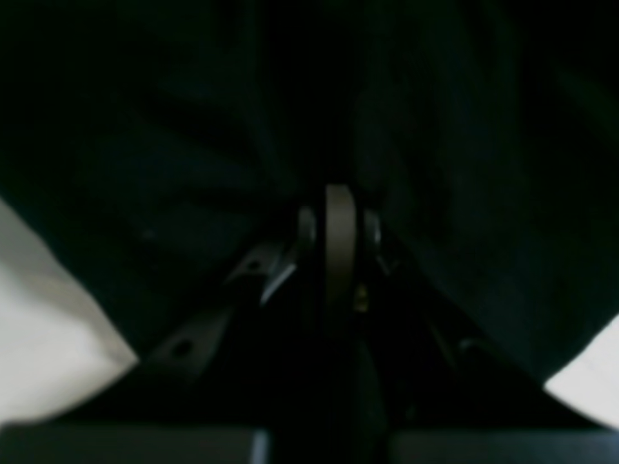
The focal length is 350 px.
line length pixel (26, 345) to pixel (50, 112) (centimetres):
7.3
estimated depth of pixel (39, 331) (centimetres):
11.4
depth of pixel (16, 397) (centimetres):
11.4
